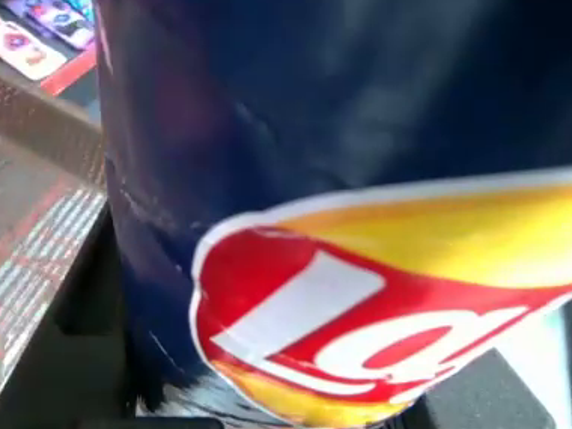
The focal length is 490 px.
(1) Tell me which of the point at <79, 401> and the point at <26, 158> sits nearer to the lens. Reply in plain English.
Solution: The point at <79, 401> is nearer.
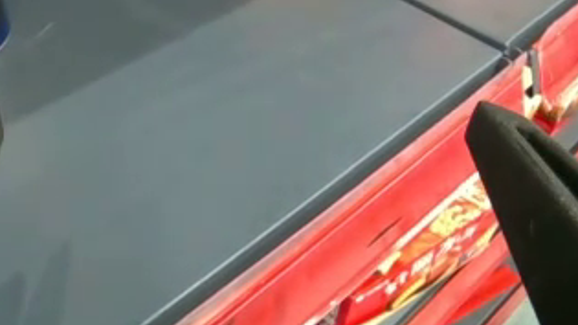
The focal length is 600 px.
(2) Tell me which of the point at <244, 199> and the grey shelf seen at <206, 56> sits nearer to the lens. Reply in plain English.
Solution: The point at <244, 199> is nearer.
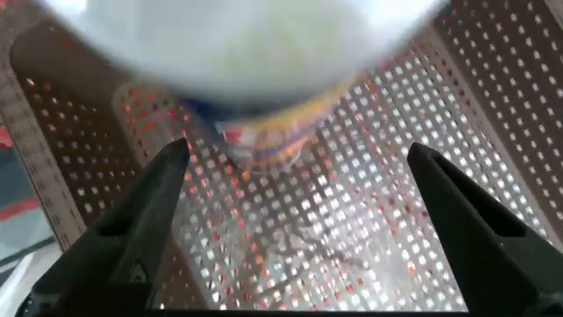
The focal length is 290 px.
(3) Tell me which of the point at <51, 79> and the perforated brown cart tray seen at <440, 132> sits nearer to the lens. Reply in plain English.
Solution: The point at <51, 79> is nearer.
